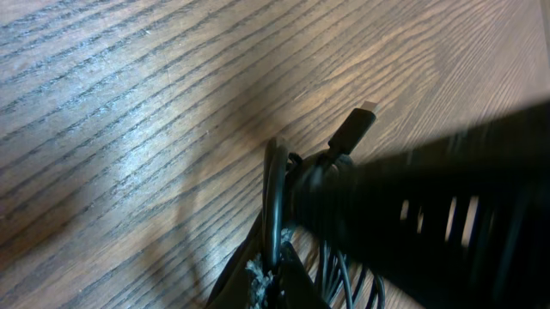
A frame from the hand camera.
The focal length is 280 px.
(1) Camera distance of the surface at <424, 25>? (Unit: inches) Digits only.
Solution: 11.1
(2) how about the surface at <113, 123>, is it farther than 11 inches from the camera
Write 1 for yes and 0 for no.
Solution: 0
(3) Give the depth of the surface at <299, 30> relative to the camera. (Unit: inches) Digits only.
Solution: 7.1
